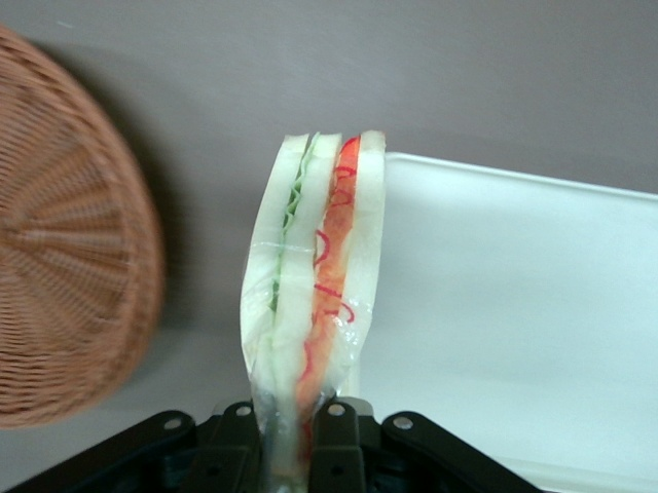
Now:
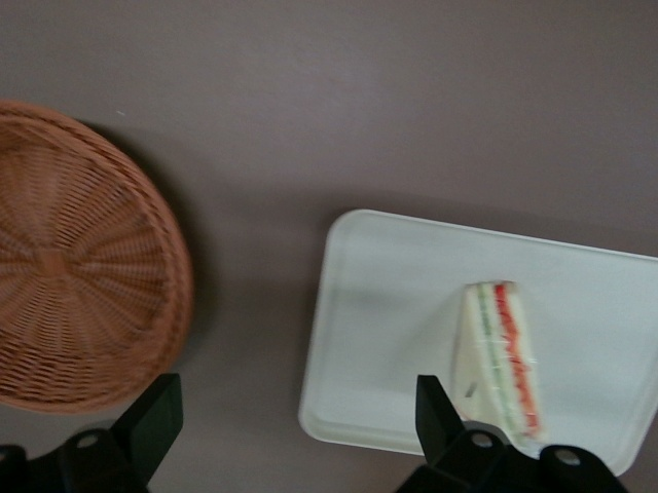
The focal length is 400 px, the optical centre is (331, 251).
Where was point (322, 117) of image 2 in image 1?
[337, 27]
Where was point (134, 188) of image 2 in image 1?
[74, 117]
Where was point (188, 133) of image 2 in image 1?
[157, 52]
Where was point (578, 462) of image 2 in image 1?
on the gripper
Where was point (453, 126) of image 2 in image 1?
[518, 37]
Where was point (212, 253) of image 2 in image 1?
[192, 217]
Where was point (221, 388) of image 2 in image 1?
[209, 393]
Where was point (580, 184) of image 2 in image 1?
out of view
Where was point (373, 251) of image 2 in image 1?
[405, 212]
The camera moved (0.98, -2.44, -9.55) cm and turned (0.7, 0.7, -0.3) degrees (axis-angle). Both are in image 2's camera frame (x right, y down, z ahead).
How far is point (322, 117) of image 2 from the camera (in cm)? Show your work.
Match in image 1: (337, 27)
Lens distortion: small
Corrected for the turn = (337, 27) rotated by (-0.7, -0.7, 0.3) degrees = (333, 33)
Disparity in y = 33 - 117 = -84 px
Pixels from centre = 33 - 251 = -218 px
Depth = (focal length * move down - pixels from centre * move ahead) / disparity = (400 * (-2.44) - (-218) * (-9.55)) / (-84) = (-976 - 2081.9) / (-84) = -3057.9 / (-84) = 36.4 cm
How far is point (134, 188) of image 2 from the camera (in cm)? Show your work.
Match in image 1: (74, 117)
Lens distortion: small
Corrected for the turn = (74, 117) rotated by (-0.7, -0.7, 0.3) degrees = (69, 120)
Disparity in y = 120 - 188 = -68 px
Pixels from centre = 120 - 251 = -131 px
Depth = (focal length * move down - pixels from centre * move ahead) / disparity = (400 * (-2.44) - (-131) * (-9.55)) / (-68) = (-976 - 1251.05) / (-68) = -2227.05 / (-68) = 32.8 cm
